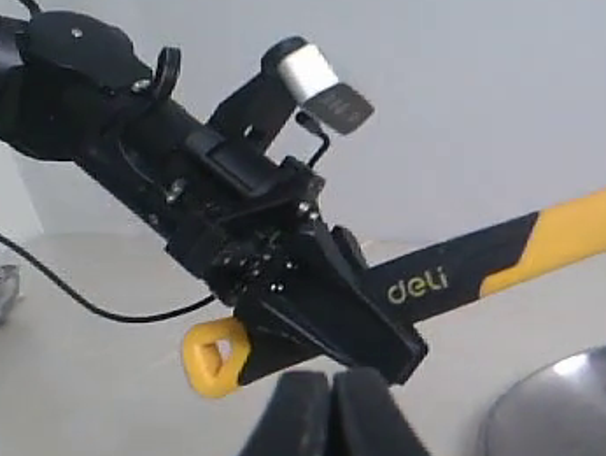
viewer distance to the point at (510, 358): 71.7 cm
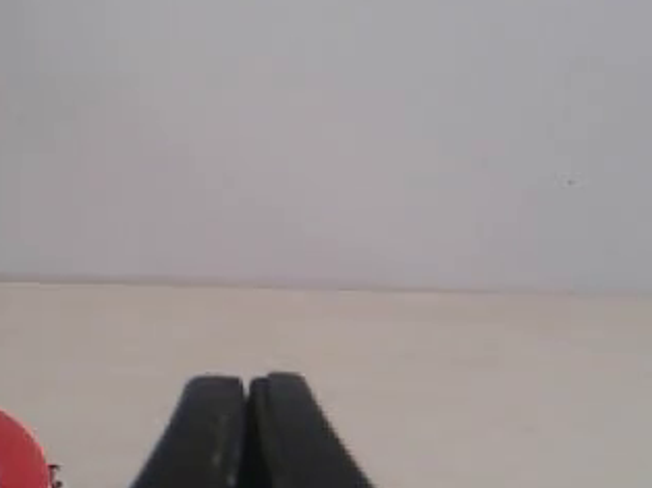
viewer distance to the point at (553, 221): 68.6 cm
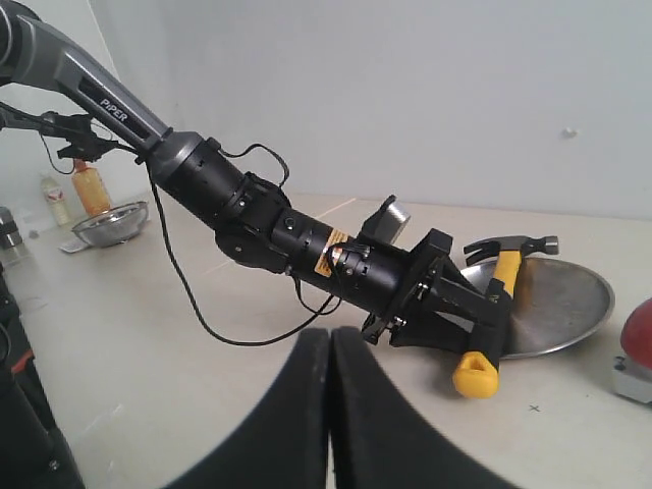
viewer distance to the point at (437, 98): 87.6 cm
